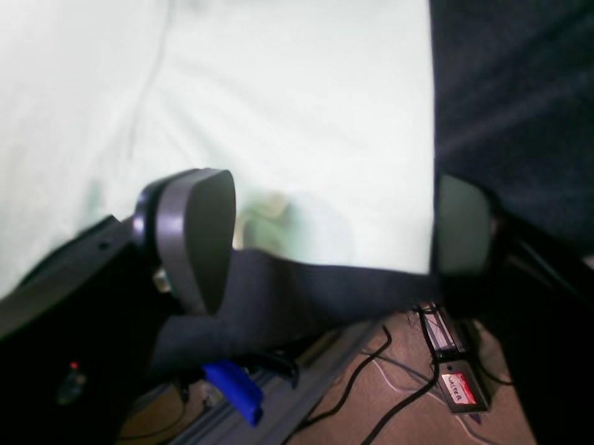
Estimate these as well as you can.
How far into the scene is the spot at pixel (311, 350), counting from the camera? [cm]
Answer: Approximately 44.6 cm.
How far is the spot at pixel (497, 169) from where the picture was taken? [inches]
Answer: I'd say 4.2 in.
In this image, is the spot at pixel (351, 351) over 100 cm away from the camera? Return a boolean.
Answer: false
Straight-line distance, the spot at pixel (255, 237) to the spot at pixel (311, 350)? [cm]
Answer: Approximately 32.5 cm.
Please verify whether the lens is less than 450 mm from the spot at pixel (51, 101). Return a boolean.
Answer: true
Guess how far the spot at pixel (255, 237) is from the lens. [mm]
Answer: Looks like 167 mm.
